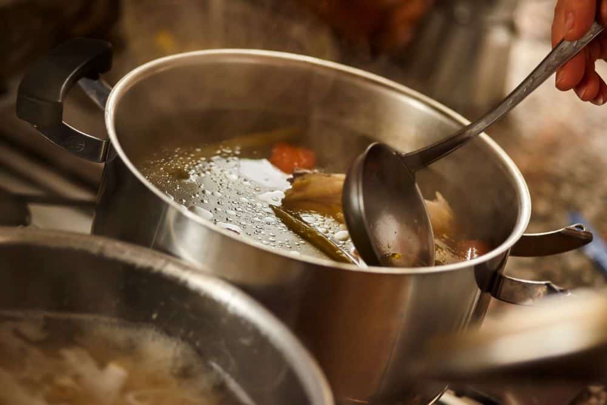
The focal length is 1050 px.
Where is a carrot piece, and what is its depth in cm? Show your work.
Position in the image: (292, 157)
Edge pixels: (271, 155), (315, 160)
Size in the image = √((315 − 271)² + (160 − 155)²) = 44 px
True size ≈ 2.7 cm
Depth = focal length × true size / size in the image = 1050 × 2.7 / 44 = 64.4 cm
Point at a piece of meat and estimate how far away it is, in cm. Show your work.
Position in the image: (316, 194)
Edge pixels: (284, 193), (341, 194)
Size in the image = √((341 − 284)² + (194 − 193)²) = 57 px
True size ≈ 3.2 cm
Depth = focal length × true size / size in the image = 1050 × 3.2 / 57 = 58.9 cm
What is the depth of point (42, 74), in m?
0.544
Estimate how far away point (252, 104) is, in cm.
64.8
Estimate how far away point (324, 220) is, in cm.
58.8
